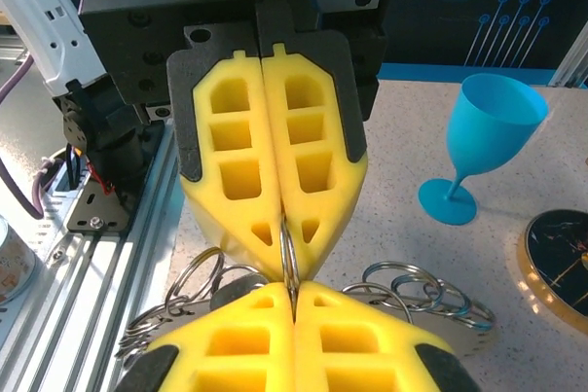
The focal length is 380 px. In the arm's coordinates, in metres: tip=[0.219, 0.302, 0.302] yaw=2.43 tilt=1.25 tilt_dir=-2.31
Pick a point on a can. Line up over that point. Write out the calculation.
Can: at (6, 260)
Spot straight below the gripper: below the image
Gap right in the image ≈ -0.252 m
Gap up in the image ≈ 0.144 m
Image right, in the arm's axes = (cos(yaw), sin(yaw)) = (cos(2.43), sin(2.43)) = (-0.757, 0.653)
Image up, in the arm's axes = (-sin(yaw), cos(yaw)) = (-0.653, -0.757)
Move = gap right · image right + gap up · image up = -0.252 · (-0.757, 0.653) + 0.144 · (-0.653, -0.757) = (0.097, -0.274) m
New position = tip + move = (0.219, 0.302) + (0.097, -0.274) = (0.316, 0.028) m
Distance to move = √(0.097² + (-0.274)²) = 0.291 m
Lined up before the move (within 0.02 m)? 0.291 ≥ 0.02, so no
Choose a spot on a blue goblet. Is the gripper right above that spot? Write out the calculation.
Blue goblet: at (503, 129)
Spot straight below the gripper: below the image
Gap right in the image ≈ 0.209 m
Gap up in the image ≈ 0.231 m
Image right, in the arm's axes = (cos(yaw), sin(yaw)) = (cos(2.43), sin(2.43)) = (-0.757, 0.653)
Image up, in the arm's axes = (-sin(yaw), cos(yaw)) = (-0.653, -0.757)
Move = gap right · image right + gap up · image up = 0.209 · (-0.757, 0.653) + 0.231 · (-0.653, -0.757) = (-0.309, -0.038) m
New position = tip + move = (0.219, 0.302) + (-0.309, -0.038) = (-0.090, 0.264) m
Distance to move = √((-0.309)² + (-0.038)²) = 0.311 m
Lined up (within 0.02 m)? 0.311 ≥ 0.02, so no
